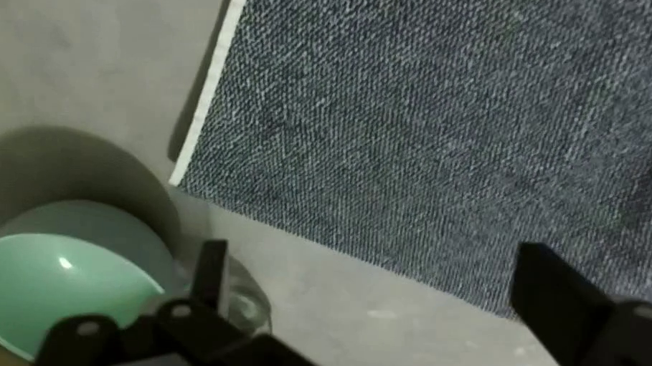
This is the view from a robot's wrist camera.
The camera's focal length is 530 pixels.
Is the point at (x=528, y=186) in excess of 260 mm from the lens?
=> yes
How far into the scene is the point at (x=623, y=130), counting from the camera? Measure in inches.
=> 12.5 in
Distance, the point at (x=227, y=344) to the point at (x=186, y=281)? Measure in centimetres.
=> 37.0 cm
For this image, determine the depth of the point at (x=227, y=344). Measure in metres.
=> 0.096 m
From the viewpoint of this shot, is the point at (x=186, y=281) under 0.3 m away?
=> no
